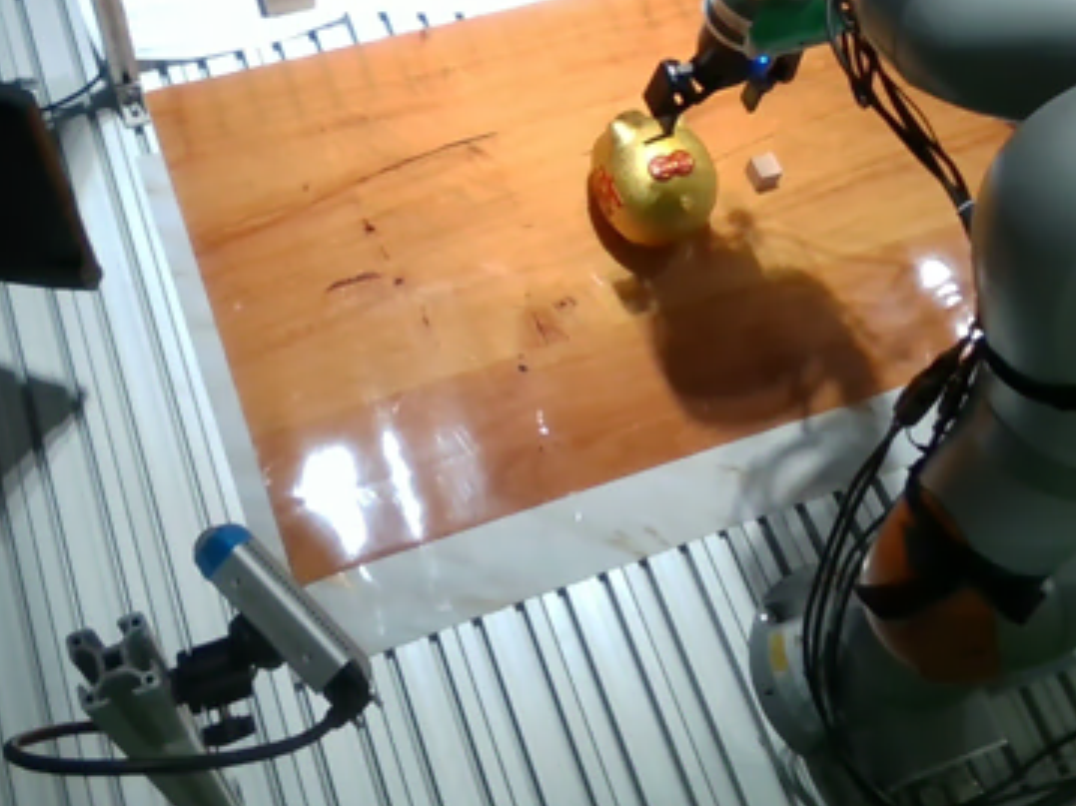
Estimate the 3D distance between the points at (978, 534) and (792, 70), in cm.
53.3
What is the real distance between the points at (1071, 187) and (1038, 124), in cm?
4.9
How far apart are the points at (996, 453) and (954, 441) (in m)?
0.045
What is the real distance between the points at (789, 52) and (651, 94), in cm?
13.4
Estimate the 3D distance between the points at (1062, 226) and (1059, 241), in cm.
0.8
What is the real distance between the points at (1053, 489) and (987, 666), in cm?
16.5
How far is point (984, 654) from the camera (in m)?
0.942
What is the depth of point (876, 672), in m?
0.995
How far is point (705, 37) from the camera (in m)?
1.217
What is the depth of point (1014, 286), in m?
0.743
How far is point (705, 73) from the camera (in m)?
1.241
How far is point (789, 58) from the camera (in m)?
1.271
